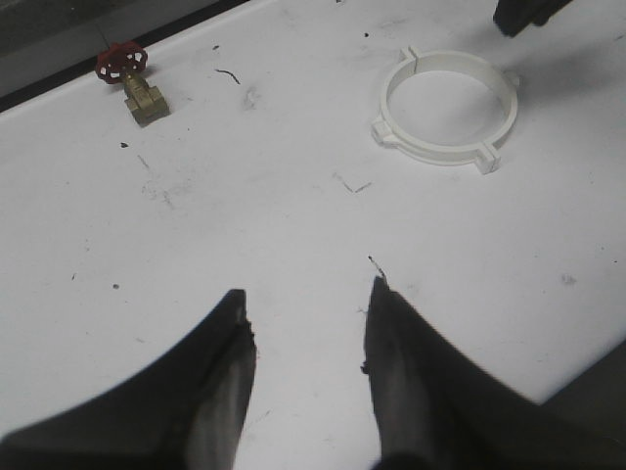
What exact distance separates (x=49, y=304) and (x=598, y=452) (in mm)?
407

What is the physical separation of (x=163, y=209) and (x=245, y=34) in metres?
0.22

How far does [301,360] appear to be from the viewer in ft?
1.14

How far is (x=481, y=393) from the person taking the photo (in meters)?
0.08

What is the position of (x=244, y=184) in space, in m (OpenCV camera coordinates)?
(-0.062, -0.026, 0.427)

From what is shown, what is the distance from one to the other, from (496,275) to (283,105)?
0.822 feet

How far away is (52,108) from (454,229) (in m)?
0.41

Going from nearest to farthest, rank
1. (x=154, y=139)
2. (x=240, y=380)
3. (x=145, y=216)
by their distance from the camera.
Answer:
(x=240, y=380), (x=145, y=216), (x=154, y=139)

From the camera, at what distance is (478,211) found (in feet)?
1.30

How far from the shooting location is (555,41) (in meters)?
0.48

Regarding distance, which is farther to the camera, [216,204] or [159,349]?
[216,204]

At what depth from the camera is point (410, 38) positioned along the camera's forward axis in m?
0.50

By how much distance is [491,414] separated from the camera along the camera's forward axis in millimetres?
69

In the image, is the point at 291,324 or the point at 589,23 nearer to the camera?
the point at 291,324

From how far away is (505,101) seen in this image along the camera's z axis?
0.45 metres

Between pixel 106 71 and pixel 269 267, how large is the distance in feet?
0.85

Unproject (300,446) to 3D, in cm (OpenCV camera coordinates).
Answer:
(-0.9, 15.5, 32.0)

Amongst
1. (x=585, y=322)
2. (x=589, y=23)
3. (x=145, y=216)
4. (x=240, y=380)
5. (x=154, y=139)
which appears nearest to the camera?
(x=240, y=380)

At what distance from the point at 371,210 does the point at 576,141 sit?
7.53 inches

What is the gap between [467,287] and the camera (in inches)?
14.35

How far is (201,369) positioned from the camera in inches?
3.21

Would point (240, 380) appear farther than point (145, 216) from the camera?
No

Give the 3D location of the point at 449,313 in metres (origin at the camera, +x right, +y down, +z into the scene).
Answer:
(0.100, 0.074, 0.356)
